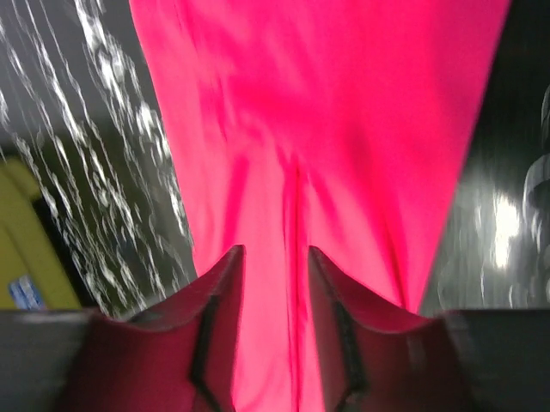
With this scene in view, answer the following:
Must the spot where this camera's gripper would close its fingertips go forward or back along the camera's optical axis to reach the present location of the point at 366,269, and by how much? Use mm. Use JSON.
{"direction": "forward", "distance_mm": 64}

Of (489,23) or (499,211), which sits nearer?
(489,23)

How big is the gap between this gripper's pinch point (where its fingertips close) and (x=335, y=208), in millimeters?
77

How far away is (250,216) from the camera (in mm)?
254

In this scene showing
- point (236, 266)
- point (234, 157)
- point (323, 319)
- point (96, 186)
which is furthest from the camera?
point (96, 186)

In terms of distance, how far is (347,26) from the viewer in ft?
0.544

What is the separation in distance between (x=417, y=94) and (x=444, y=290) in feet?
0.386

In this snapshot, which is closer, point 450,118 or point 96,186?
point 450,118

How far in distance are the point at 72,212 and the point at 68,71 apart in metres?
0.211

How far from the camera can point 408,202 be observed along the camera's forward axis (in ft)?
0.619

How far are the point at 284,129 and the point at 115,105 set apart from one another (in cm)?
18.4

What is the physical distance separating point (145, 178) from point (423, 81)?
26.2 centimetres

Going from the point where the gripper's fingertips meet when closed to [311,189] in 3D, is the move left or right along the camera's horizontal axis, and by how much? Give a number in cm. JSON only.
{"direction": "right", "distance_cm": 2.3}

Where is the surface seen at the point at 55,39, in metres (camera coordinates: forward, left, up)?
(0.310, 0.208, 0.158)

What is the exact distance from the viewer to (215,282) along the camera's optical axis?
0.328 feet

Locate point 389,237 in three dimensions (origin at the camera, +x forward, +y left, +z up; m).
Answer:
(0.199, -0.066, -0.016)

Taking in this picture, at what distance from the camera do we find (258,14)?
18.6cm

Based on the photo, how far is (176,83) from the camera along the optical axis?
24.1 cm

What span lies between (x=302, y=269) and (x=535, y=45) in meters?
0.182

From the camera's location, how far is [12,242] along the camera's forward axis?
458mm

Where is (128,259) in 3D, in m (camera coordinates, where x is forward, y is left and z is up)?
(0.426, 0.191, -0.064)

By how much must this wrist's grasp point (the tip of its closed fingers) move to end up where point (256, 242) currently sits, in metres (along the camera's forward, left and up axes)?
(0.113, 0.015, -0.006)

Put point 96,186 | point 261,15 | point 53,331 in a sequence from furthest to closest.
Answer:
point 96,186
point 261,15
point 53,331

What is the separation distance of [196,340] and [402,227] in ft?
0.523

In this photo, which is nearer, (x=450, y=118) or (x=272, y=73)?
(x=450, y=118)

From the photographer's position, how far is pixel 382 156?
0.608 ft

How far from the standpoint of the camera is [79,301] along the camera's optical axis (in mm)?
554
